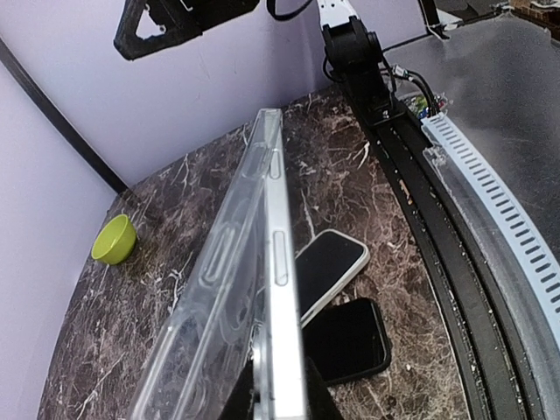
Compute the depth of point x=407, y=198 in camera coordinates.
The depth is 338 mm.
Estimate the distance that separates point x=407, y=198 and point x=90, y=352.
Roughly 554 mm.
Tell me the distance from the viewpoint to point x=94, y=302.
Estimated at 513 mm.
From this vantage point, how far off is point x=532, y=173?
Around 253 mm.
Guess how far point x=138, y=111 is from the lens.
It's 742 mm away.
